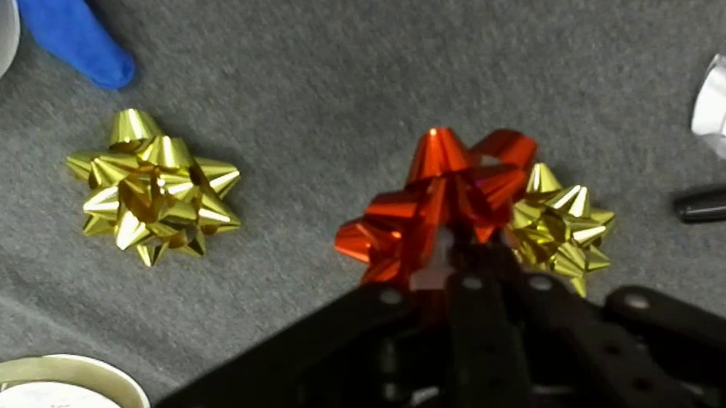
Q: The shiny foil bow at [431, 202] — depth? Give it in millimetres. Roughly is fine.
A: 158
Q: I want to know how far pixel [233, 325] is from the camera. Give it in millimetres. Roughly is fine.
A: 310
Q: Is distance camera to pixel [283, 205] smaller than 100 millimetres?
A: No
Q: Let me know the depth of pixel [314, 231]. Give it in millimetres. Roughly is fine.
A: 279
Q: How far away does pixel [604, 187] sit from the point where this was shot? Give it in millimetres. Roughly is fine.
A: 270
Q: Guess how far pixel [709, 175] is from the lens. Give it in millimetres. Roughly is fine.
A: 267
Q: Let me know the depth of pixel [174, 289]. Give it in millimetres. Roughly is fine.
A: 296
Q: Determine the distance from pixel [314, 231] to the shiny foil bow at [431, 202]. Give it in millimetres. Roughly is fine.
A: 129
